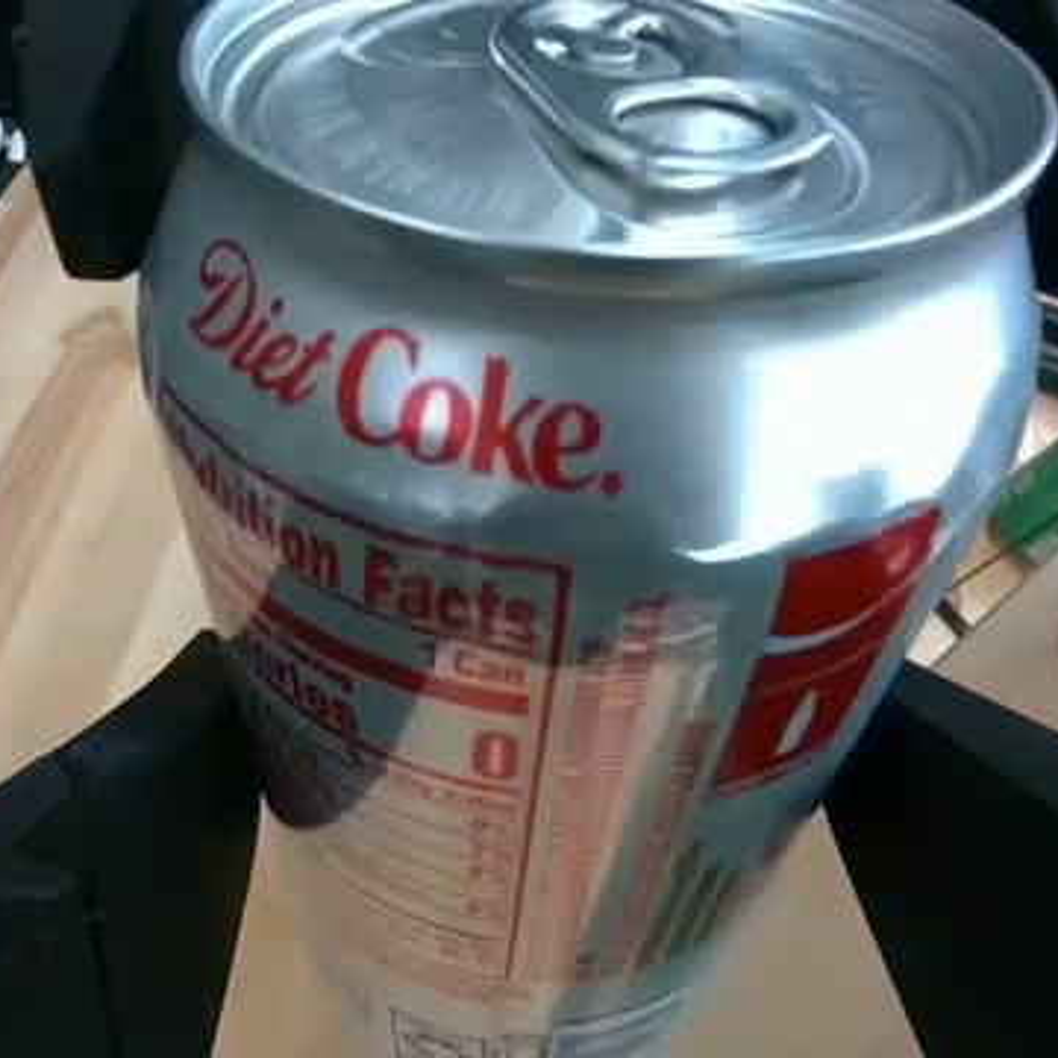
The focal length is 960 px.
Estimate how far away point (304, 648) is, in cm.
6.6
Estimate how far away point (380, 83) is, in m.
0.06
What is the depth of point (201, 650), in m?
0.10
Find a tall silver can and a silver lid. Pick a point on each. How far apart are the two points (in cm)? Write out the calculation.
Tall silver can: at (589, 292), depth: about 5.2 cm
Silver lid: at (642, 130), depth: about 5.8 cm
Gap across the image: about 1.2 cm
Depth gap = 5.8 - 5.2 = 0.6 cm
Distance = sqrt(gap across the image^2 + depth gap^2) = sqrt(1.2^2 + 0.6^2) = 1.3 cm
